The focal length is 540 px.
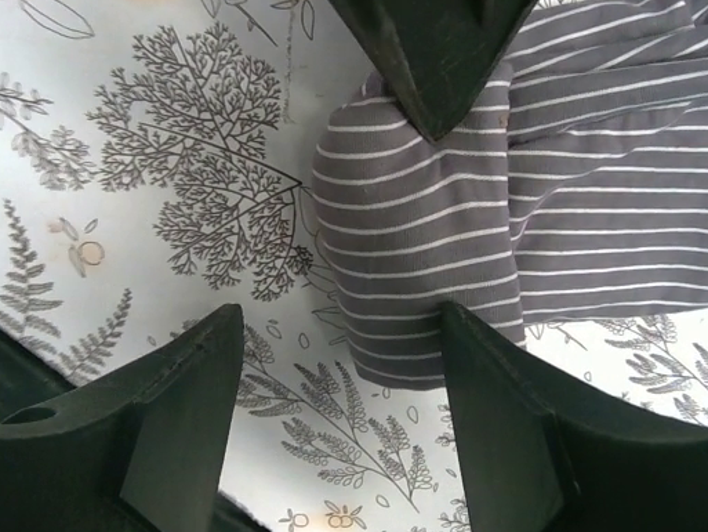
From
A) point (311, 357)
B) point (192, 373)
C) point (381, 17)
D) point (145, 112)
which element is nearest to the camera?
point (381, 17)

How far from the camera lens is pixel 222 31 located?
15.1cm

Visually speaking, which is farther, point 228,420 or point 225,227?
point 225,227

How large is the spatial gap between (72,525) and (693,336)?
0.204 m

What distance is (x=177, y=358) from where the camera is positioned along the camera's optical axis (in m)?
0.102

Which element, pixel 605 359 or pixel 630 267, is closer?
pixel 630 267

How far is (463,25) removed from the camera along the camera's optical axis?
104 mm

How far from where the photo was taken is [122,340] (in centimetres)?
17.3

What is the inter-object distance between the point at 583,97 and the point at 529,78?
0.015 meters

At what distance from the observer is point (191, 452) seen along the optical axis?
0.327 feet

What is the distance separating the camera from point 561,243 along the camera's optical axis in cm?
16.6

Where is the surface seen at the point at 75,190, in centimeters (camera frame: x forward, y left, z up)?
(15.9, 8.3, 2.3)

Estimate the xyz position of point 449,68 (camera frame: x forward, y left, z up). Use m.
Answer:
(0.113, -0.020, 0.042)

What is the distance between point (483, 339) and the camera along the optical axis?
0.114 m

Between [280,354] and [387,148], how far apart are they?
0.082 m

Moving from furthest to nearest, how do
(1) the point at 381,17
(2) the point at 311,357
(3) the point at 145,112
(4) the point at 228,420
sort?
1. (2) the point at 311,357
2. (3) the point at 145,112
3. (4) the point at 228,420
4. (1) the point at 381,17

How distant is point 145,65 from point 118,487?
122mm

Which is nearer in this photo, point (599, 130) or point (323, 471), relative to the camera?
point (599, 130)

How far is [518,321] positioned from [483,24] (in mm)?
78

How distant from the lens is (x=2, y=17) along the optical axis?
0.144 m

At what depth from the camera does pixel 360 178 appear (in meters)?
0.134

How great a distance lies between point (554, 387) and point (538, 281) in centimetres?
8.6

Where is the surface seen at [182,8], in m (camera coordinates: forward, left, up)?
(0.148, 0.048, 0.072)
